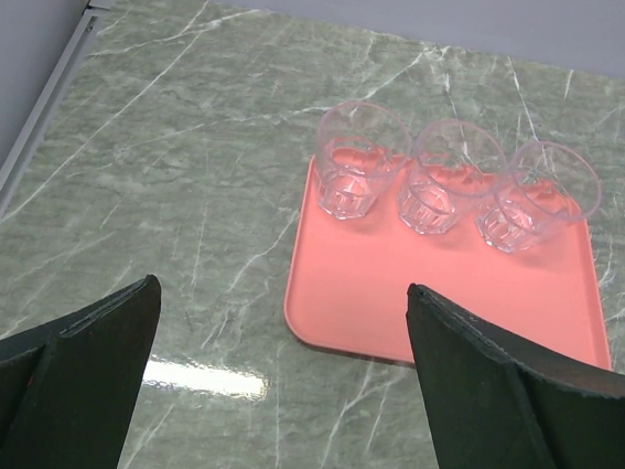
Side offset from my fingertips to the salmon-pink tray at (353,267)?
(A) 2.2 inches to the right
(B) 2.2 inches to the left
A
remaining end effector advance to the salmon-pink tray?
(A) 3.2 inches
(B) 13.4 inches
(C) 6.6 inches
C
